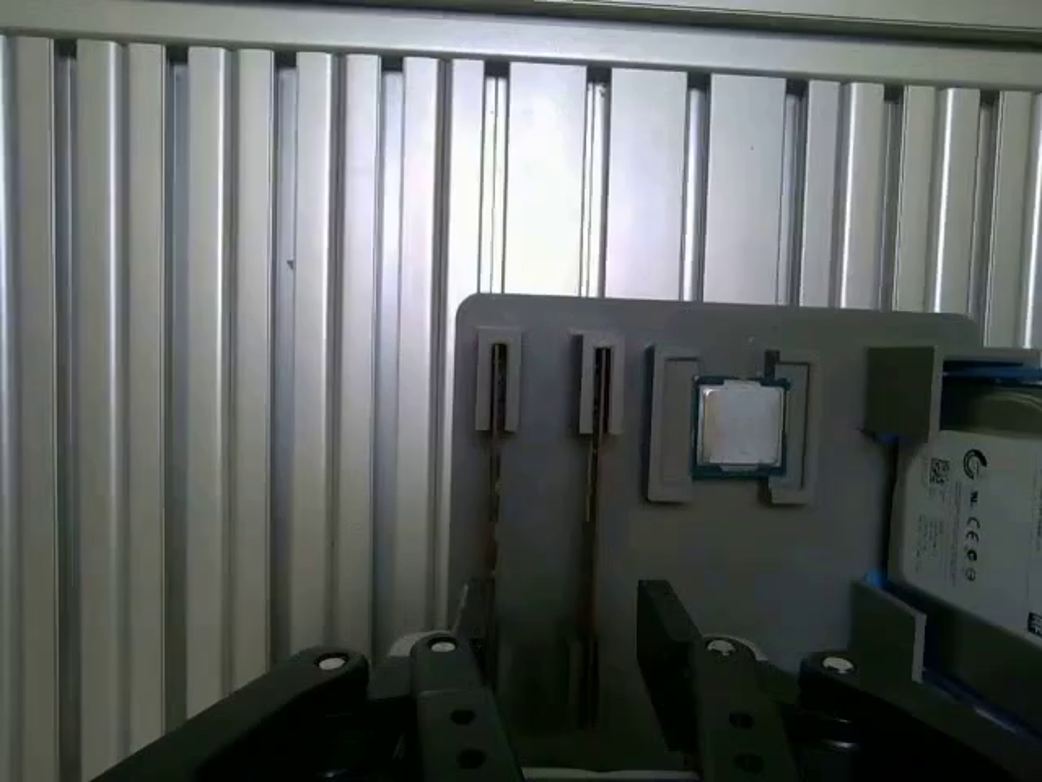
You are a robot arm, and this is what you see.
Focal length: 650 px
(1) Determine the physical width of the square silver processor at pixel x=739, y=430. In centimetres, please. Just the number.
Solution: 3.3
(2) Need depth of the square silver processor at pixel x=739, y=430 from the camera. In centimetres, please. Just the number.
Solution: 23.6
